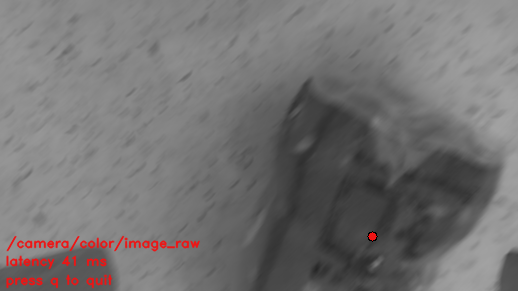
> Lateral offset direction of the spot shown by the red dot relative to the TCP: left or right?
For the spot shown by the red dot, it's right.
